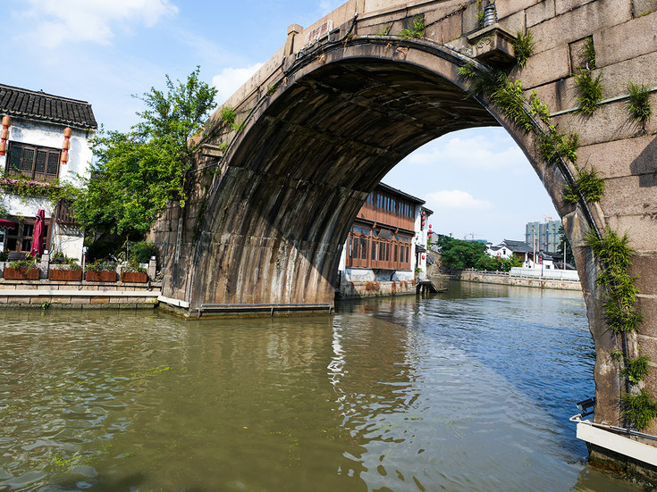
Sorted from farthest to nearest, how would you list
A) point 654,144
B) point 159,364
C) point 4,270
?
point 4,270 → point 159,364 → point 654,144

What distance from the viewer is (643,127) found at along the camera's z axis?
514cm

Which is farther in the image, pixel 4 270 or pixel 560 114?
pixel 4 270

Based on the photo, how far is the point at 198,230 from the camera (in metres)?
15.7

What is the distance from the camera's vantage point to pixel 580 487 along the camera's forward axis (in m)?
5.26

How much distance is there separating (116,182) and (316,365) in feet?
41.3

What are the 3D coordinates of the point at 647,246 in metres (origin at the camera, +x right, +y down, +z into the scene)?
(3.38, 0.00, 5.11)

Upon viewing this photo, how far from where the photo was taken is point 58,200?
68.6ft

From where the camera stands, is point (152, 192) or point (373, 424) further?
point (152, 192)

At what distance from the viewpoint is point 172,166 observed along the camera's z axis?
51.7ft

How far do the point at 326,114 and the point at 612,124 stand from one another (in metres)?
9.10

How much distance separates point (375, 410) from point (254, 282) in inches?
405

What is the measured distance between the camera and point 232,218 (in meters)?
15.7

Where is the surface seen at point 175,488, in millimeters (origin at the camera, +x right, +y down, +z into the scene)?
(-1495, 2352, 4649)

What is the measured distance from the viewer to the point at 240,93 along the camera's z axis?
14.5 meters

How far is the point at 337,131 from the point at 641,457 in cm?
1154

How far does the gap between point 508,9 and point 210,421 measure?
715cm

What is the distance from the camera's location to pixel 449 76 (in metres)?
7.35

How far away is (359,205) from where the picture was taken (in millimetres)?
19010

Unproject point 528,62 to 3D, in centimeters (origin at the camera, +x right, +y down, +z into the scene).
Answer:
(268, -248, 623)

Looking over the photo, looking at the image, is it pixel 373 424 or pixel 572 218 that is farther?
pixel 373 424

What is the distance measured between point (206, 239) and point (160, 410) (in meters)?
9.34

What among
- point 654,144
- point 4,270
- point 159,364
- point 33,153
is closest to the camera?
point 654,144
